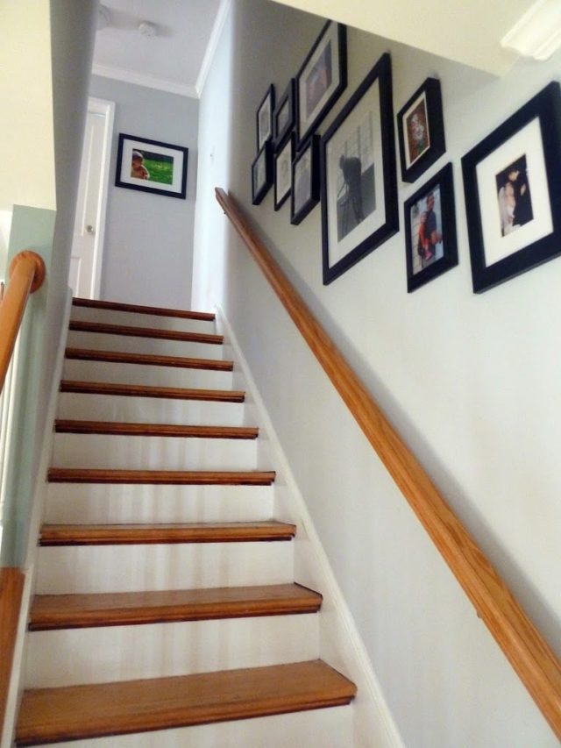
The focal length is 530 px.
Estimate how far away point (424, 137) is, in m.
1.281
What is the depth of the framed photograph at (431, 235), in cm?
122.9
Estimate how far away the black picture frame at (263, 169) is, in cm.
261.3
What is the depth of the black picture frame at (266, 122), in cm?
267.2
